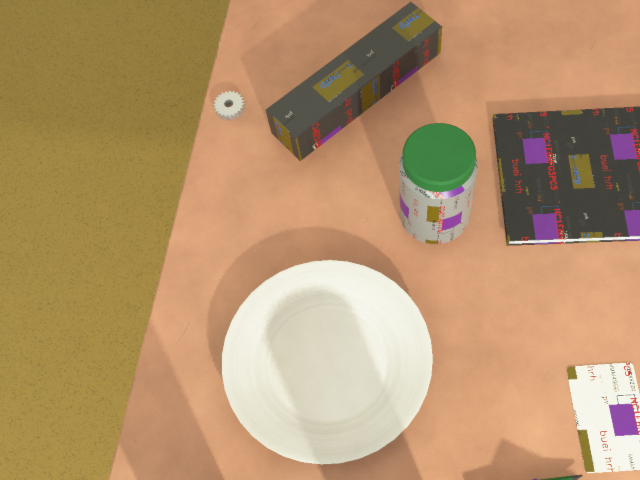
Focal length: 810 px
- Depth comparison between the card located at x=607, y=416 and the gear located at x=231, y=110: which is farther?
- the gear
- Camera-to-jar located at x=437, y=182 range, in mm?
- approximately 634 mm
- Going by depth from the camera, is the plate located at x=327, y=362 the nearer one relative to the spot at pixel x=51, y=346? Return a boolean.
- true
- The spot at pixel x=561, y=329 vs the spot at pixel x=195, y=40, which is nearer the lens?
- the spot at pixel x=561, y=329
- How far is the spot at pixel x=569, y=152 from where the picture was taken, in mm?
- approximately 749 mm
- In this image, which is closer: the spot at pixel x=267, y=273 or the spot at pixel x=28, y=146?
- the spot at pixel x=267, y=273
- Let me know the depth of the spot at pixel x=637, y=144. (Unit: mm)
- approximately 746 mm
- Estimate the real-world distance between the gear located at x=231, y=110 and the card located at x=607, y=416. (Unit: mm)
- approximately 446 mm
